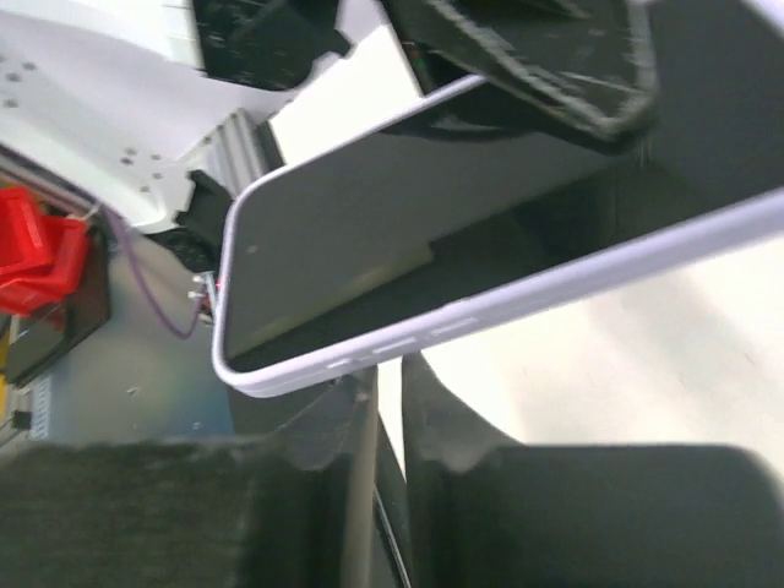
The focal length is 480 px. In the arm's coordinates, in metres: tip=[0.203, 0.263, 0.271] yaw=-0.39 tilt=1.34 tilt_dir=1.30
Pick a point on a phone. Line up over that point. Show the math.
Phone: pixel (474, 235)
Going straight down, the gripper lands at: (388, 356)
Offset right in the image: about 0.042 m
Offset up in the image: about 0.011 m
Image right, in the arm's axes = (cos(yaw), sin(yaw)) = (cos(-0.39), sin(-0.39)) = (0.925, -0.380)
Image up, in the arm's axes = (-sin(yaw), cos(yaw)) = (0.380, 0.925)
Move = offset right * image right + offset up * image up = 0.042 * (0.925, -0.380) + 0.011 * (0.380, 0.925) = (0.043, -0.006) m
New position = tip + move = (0.203, 0.263) + (0.043, -0.006) = (0.246, 0.257) m
Length of the move = sqrt(0.043^2 + (-0.006)^2) = 0.043 m
Lined up before the move (within 0.02 m)? 0.043 >= 0.02, so no
